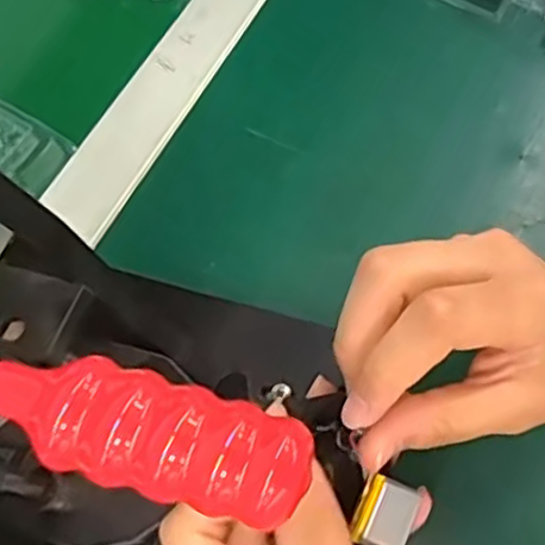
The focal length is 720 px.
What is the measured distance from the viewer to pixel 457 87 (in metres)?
0.381

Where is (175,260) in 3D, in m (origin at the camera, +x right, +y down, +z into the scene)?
(-0.044, -0.008, 0.362)

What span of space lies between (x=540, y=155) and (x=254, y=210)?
0.500 feet

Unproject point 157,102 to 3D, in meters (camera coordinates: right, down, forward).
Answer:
(-0.063, -0.096, 0.413)

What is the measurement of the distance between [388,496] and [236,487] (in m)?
0.123

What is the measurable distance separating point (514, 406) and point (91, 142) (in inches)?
10.87

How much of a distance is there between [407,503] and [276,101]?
0.230 metres

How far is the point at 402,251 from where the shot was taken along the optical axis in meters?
0.230

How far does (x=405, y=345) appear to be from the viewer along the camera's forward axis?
21.4 centimetres

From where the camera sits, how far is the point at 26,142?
410 mm

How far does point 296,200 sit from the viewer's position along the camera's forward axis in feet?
1.232

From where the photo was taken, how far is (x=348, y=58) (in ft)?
1.327

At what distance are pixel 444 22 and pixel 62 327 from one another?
0.276 meters

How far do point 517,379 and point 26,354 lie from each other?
0.153 m

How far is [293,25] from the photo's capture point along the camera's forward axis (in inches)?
16.53

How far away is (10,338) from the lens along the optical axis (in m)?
0.240

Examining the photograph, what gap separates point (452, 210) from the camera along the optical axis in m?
0.358

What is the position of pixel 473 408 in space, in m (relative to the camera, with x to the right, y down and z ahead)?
(0.066, 0.044, 0.241)
